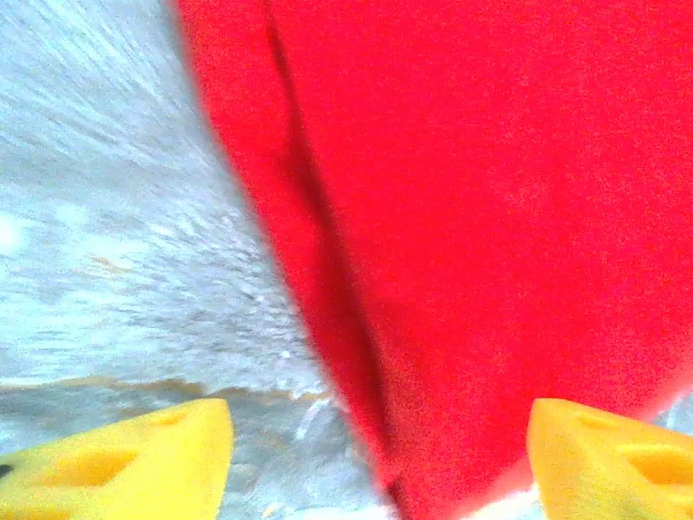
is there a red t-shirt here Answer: Yes.
